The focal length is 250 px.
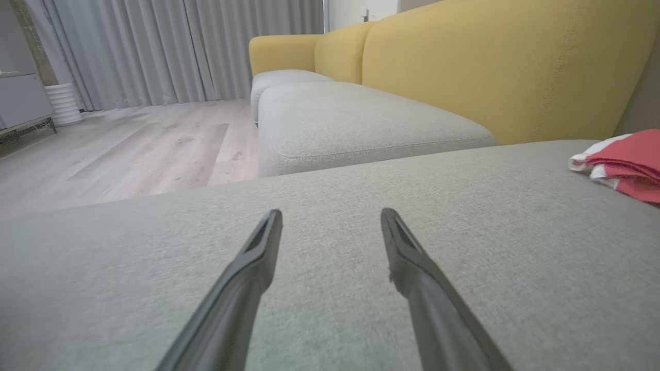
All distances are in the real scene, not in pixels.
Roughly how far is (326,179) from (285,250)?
0.419 ft

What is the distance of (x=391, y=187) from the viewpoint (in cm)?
25.7

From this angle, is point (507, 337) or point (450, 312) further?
point (507, 337)

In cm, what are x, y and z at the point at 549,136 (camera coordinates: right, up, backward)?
(51.0, 14.0, -56.9)

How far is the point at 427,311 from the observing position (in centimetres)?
6.6

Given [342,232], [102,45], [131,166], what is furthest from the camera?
[102,45]

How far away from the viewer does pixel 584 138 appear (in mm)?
578

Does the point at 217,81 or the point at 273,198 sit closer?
the point at 273,198

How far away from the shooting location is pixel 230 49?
9.782 ft

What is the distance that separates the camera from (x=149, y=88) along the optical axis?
291.4 centimetres

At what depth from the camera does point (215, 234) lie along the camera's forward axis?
19.8 centimetres

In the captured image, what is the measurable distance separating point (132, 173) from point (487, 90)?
5.016 feet

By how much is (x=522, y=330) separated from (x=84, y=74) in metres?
4.08

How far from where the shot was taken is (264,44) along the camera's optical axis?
7.750 ft

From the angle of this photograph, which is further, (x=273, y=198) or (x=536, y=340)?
(x=273, y=198)

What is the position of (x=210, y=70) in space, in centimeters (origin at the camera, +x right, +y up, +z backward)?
(-145.4, 153.4, -301.8)

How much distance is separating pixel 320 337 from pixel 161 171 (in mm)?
1420

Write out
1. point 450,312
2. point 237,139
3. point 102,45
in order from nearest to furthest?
point 450,312 < point 237,139 < point 102,45

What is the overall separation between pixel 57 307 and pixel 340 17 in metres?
3.04

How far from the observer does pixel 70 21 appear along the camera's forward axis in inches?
95.88

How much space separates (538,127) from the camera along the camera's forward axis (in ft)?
1.87

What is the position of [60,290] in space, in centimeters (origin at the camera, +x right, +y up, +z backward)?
(-17.4, -6.1, -15.2)

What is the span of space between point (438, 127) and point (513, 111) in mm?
205
